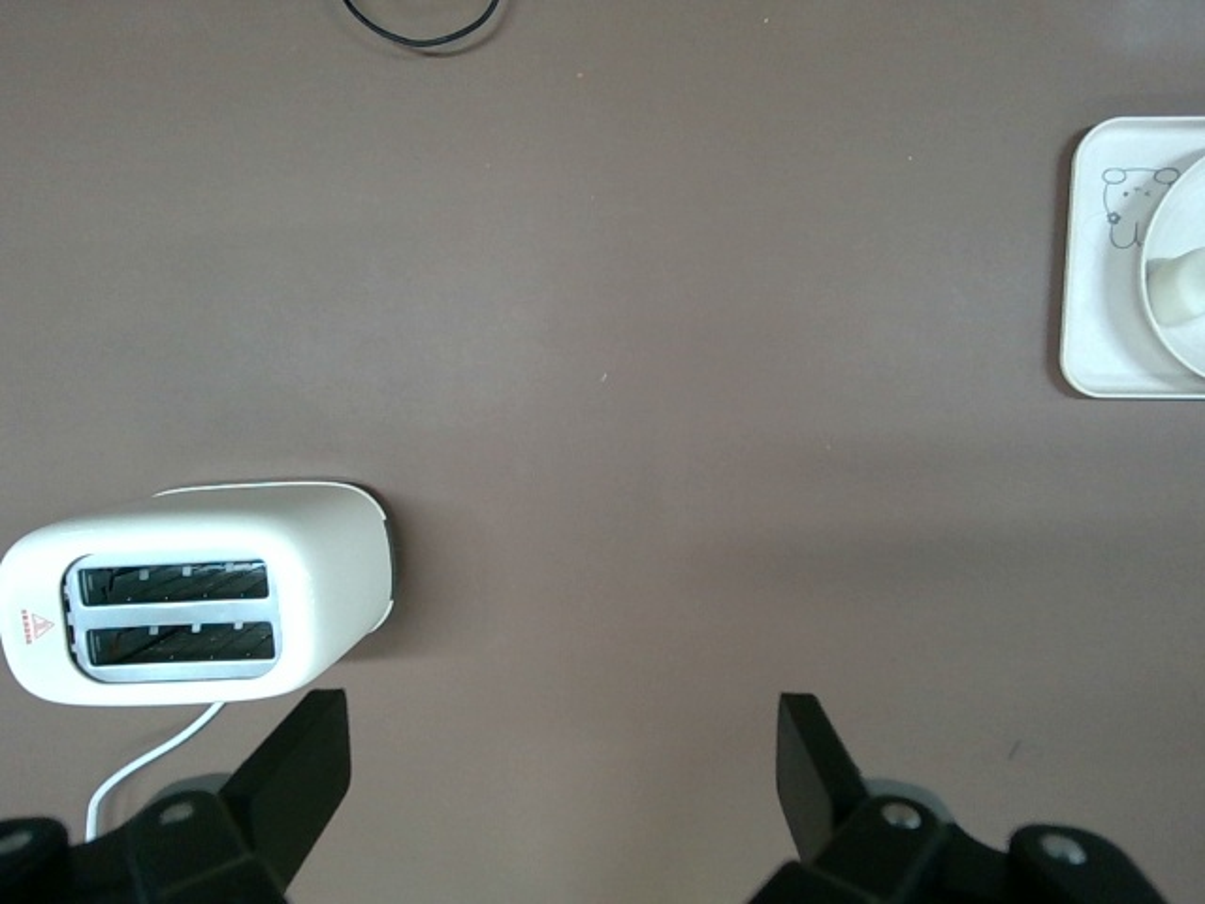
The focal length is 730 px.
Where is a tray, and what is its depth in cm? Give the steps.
Position in the image: (1111, 283)
Opposite edges: (1132, 117), (1132, 396)
Apparent span = 396 - 117 = 279 px
Real span ≈ 22.2 cm
Distance from the camera = focal length × real span / apparent span = 730 × 22.2 / 279 = 58.1 cm
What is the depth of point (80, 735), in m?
0.65
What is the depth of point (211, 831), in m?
0.10
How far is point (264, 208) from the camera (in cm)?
60.6
